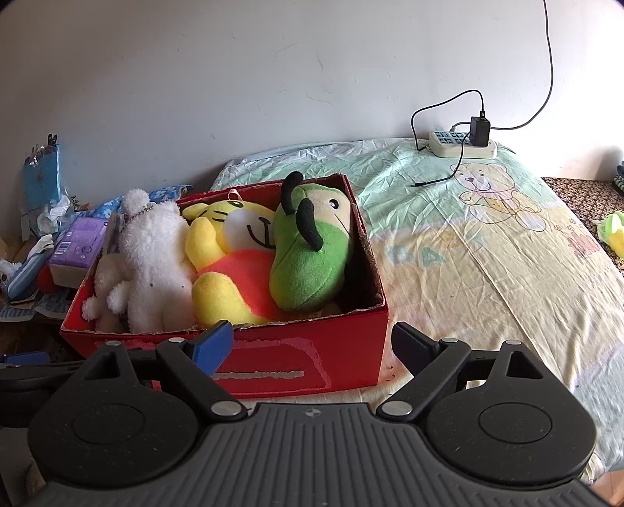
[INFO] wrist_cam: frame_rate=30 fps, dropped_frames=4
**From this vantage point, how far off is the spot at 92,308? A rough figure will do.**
9 inches

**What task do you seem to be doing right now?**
Handling plush toys in a box

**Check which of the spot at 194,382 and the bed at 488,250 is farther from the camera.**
the bed at 488,250

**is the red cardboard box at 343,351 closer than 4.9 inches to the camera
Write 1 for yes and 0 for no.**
0

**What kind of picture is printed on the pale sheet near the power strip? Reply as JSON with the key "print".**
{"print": "cartoon animal"}

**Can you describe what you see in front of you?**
A red box of stuffed toys sits on a pale printed sheet against a plain wall, with a power strip behind it and my open gripper in the foreground.

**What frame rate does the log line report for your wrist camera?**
The log reports a frame rate of 30 fps.

